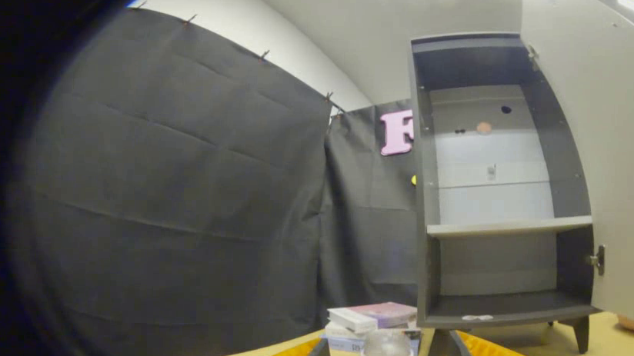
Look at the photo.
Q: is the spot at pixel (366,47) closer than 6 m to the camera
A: Yes
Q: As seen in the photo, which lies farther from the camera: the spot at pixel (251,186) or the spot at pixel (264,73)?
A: The spot at pixel (264,73)
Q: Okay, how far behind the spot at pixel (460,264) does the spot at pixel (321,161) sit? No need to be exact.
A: 1.0 m
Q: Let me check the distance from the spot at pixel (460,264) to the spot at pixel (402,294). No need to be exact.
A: 0.5 m
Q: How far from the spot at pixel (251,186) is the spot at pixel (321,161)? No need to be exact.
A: 0.6 m
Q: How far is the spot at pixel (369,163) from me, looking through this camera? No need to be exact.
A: 1.4 m
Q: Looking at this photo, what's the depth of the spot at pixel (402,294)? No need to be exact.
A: 0.9 m
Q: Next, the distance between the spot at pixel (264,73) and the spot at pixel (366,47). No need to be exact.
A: 1.9 m
